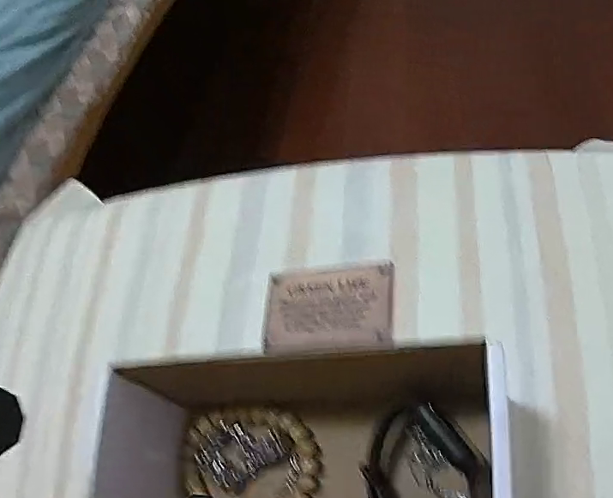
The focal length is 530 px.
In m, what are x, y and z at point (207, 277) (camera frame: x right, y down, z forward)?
(-0.065, 0.017, 0.341)

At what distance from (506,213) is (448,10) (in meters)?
1.084

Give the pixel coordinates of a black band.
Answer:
[427, 495]

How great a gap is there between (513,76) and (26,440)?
102.4 cm

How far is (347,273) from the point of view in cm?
30.3

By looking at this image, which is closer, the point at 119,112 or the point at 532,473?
the point at 532,473

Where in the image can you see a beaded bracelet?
[255,473]

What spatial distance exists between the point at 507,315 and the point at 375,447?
0.317 ft

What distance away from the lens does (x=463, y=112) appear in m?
0.973

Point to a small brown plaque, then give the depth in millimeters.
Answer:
(330,306), 295 millimeters

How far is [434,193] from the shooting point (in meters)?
0.312

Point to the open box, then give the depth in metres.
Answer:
(504, 460), 0.154 metres

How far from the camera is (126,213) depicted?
0.409 meters

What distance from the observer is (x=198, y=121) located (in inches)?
48.73

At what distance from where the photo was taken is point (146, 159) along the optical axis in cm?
123.3

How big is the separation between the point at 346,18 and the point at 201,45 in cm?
43.6

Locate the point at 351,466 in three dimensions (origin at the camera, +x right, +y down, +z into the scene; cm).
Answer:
(1.9, 10.4, 24.0)

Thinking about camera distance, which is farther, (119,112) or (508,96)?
(119,112)

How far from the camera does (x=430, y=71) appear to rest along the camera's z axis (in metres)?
1.067

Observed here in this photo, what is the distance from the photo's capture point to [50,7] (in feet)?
1.970
